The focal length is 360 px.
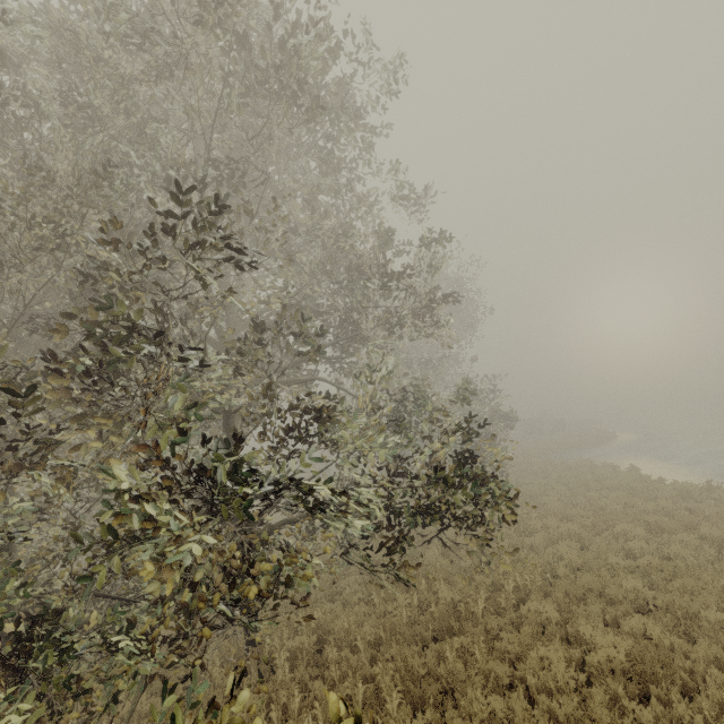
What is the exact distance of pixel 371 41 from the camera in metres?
7.08

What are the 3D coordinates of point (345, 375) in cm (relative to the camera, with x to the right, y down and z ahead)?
(-56, 44, 1225)

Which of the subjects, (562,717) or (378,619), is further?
(378,619)

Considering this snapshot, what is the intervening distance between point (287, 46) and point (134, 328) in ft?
18.1

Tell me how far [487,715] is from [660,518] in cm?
1006

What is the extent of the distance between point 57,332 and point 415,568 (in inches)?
259

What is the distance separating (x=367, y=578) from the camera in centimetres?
1084

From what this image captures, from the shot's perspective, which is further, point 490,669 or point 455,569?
point 455,569

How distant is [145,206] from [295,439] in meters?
6.29

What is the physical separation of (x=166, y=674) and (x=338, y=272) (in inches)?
439

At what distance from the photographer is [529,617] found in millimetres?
7746

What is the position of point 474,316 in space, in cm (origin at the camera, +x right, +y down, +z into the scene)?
(695, -283, 2234)

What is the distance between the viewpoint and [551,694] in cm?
607

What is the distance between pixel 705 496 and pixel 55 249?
2089 centimetres

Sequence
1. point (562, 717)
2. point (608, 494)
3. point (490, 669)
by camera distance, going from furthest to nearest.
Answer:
point (608, 494) > point (490, 669) > point (562, 717)

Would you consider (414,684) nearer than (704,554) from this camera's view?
Yes

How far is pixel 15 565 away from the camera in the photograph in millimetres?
3436

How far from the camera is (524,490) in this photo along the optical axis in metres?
19.0

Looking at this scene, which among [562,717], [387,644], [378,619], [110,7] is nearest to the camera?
[110,7]

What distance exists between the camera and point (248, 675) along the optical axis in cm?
748

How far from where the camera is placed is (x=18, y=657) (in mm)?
3605

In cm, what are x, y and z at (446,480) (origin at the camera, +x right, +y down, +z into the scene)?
(134, 189, 577)
